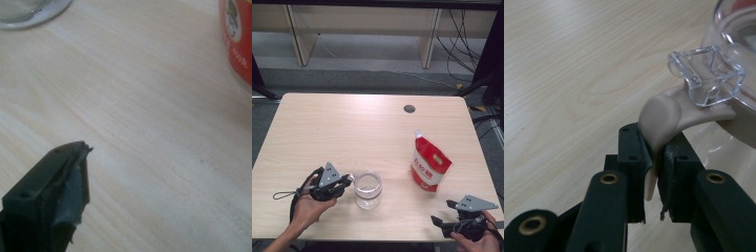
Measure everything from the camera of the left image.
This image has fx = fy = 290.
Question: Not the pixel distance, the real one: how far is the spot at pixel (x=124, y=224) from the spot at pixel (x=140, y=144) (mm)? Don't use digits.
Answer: forty-one millimetres

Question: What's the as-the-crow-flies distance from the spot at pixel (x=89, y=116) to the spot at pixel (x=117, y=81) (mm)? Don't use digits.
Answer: twenty-nine millimetres

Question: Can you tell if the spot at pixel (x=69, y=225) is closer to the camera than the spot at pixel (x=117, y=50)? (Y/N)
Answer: Y

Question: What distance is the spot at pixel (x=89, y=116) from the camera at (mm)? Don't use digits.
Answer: one hundred sixty-nine millimetres

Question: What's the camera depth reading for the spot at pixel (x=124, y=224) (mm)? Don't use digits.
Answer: one hundred thirty millimetres

